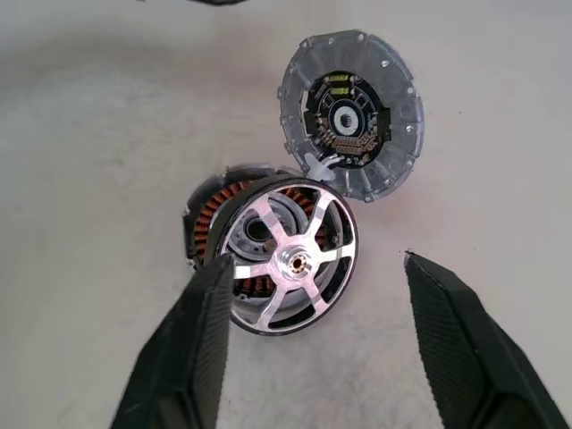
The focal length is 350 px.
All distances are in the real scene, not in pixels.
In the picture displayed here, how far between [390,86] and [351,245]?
83 mm

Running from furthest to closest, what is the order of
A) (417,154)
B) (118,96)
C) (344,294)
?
(118,96) → (344,294) → (417,154)

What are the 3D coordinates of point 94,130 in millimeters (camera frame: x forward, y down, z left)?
(279, -65, 149)

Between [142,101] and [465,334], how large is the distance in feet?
0.996

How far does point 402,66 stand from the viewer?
0.154 meters

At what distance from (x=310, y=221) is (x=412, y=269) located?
0.272ft

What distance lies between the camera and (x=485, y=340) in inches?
2.76

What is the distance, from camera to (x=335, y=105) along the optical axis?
0.191 m

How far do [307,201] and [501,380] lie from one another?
5.28 inches

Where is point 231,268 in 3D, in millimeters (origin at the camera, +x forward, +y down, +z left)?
(103, 16, 15)

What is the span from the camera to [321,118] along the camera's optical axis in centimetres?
20.0

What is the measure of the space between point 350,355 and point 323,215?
0.251 ft

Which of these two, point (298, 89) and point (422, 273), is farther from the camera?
point (298, 89)

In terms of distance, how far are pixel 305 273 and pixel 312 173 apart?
65 mm

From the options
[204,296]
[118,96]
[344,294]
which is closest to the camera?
[204,296]

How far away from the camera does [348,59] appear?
170 millimetres

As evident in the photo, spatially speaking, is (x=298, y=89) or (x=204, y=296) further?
(x=298, y=89)

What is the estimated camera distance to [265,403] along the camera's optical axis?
172mm

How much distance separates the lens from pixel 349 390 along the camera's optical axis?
0.180m

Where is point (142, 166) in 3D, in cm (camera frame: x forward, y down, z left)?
(25.9, -3.3, 10.2)

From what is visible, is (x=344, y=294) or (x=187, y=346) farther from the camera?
(x=344, y=294)

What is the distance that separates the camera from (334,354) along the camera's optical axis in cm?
18.8

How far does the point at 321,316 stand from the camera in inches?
7.64
